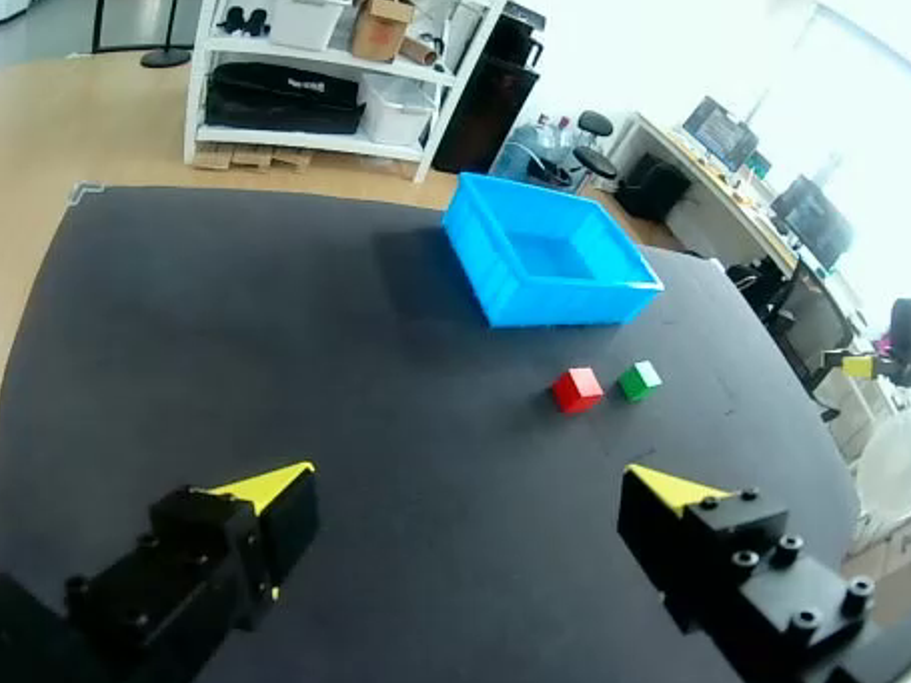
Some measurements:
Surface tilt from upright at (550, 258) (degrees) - 89°
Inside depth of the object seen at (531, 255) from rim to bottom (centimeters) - 6.7 centimeters
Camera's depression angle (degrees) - 45°
